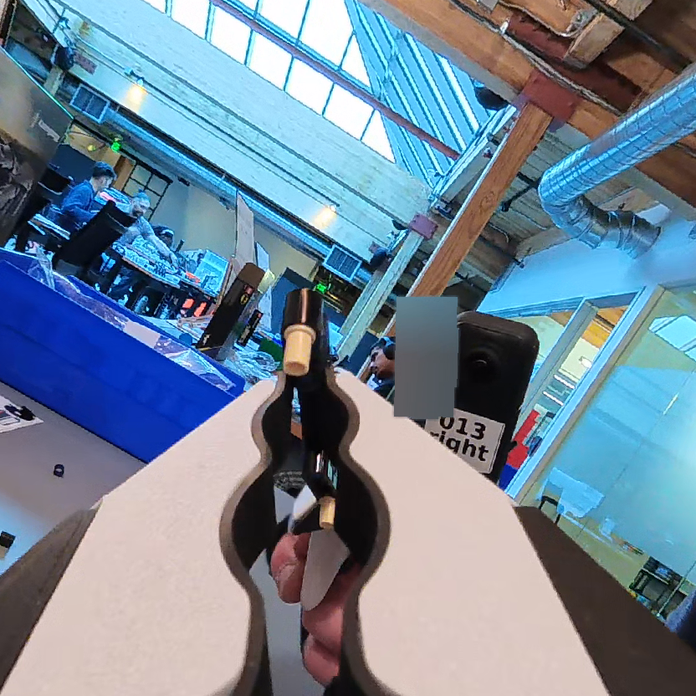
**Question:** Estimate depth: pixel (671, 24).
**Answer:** That's 4.2 m.

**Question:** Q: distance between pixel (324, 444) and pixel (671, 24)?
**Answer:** It's about 4.7 m.

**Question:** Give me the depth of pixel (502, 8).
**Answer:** Looks like 4.5 m.

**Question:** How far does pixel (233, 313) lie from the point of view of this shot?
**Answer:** Depth: 2.1 m.

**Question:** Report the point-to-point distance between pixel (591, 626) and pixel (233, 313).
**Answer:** approx 2.1 m

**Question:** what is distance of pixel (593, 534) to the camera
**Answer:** It's about 4.2 m away.

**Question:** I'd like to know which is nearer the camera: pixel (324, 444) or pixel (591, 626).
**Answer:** Pixel (591, 626), it seems.

